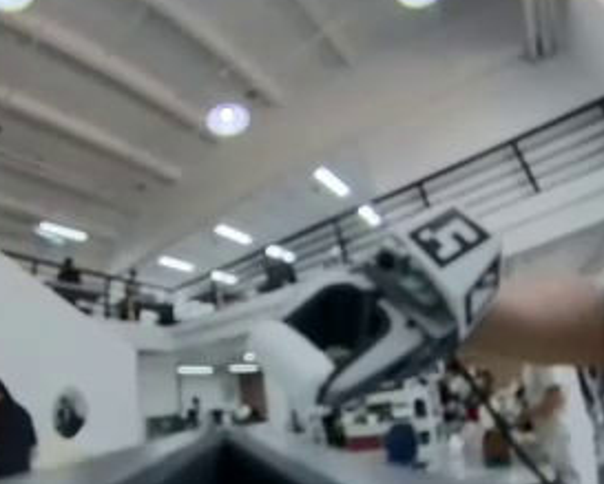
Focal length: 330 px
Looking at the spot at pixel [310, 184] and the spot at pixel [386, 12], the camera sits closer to the spot at pixel [386, 12].
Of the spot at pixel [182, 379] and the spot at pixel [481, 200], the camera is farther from the spot at pixel [182, 379].
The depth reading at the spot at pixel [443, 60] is 4.60 meters.
